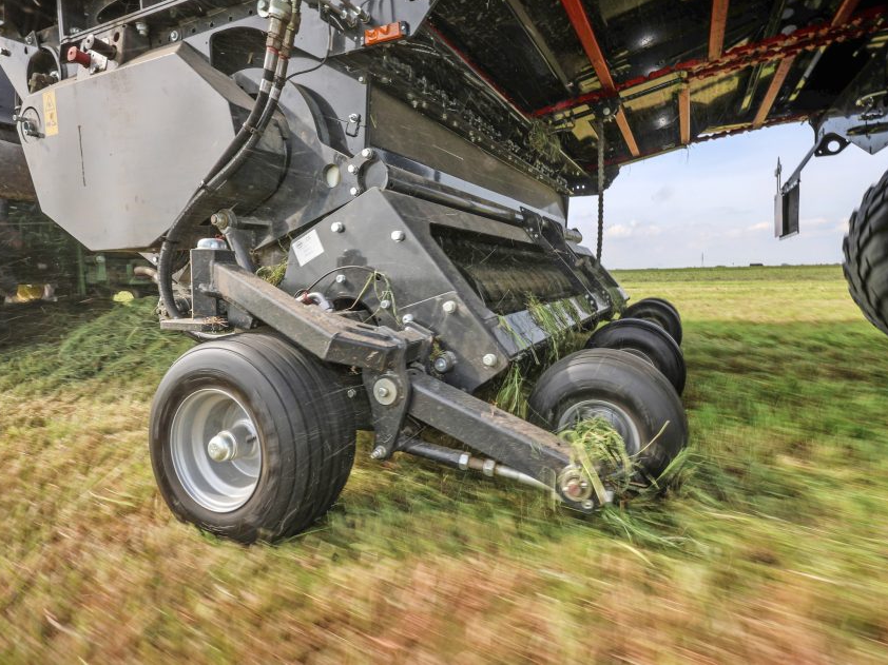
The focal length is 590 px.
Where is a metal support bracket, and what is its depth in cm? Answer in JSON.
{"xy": [307, 319], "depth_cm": 106.2}
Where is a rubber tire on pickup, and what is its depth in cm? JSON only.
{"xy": [281, 425], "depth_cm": 99.5}
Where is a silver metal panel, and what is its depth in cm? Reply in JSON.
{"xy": [128, 144], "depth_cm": 143.6}
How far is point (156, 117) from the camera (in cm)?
139.3
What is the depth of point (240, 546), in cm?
102.8
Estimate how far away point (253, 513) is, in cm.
100.8
